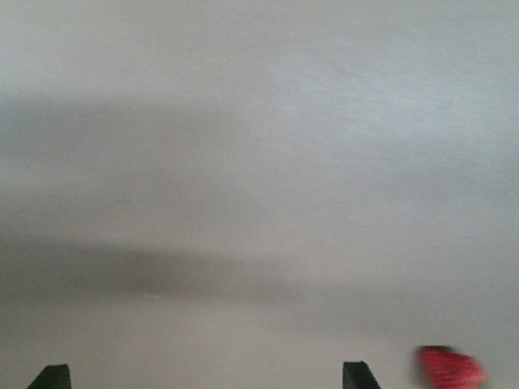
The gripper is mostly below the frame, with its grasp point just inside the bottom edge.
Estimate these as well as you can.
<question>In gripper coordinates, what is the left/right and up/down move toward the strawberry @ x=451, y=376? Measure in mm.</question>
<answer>135 millimetres right; 52 millimetres down</answer>
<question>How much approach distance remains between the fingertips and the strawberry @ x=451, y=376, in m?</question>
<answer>0.094 metres</answer>
